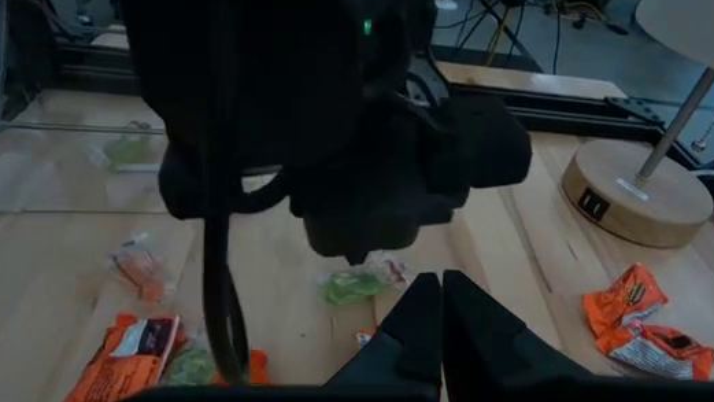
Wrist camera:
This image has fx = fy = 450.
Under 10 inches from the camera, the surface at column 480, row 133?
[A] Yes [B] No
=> A
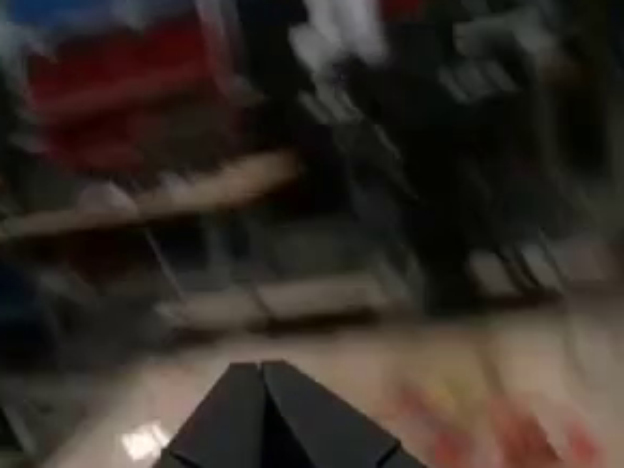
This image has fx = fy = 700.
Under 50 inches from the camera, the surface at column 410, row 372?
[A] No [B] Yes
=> B
